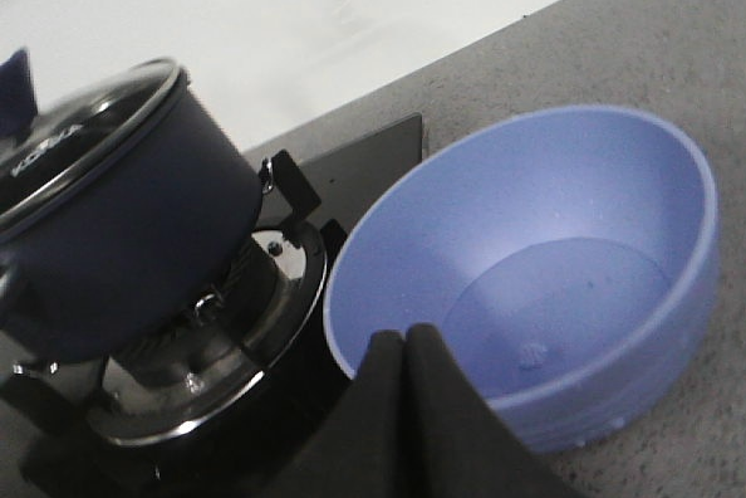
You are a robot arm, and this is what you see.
Do we move right or left to line up with the pot near (129,199)? Tell me briefly.
Answer:
Left.
What's the distance to the pot near (129,199) from the camera position? Tell me briefly.
Answer:
Close to 0.287 m.
Is the lighter blue bowl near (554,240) beyond where the jaws end up after a 0.09 m advance along their pointing direction? Write 1 for yes and 0 for no.
Answer:
1
The gripper needs to line up with the lighter blue bowl; what side-to-side move does that take? Tell me briefly.
Answer:
Close to 0.073 m right.
